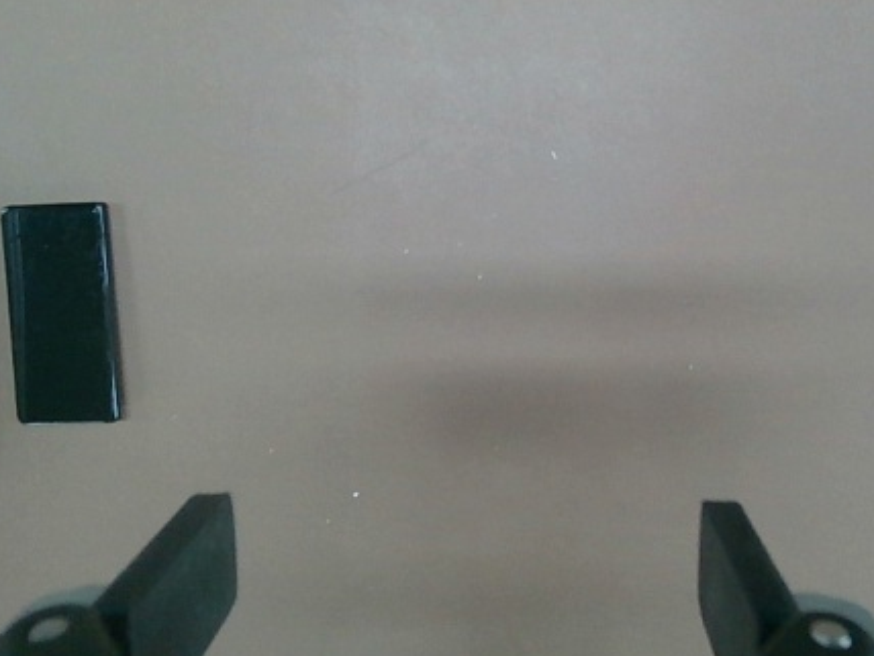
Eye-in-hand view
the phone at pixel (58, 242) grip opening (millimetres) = 74
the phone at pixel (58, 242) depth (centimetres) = 55.0
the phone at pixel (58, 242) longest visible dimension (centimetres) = 15.6
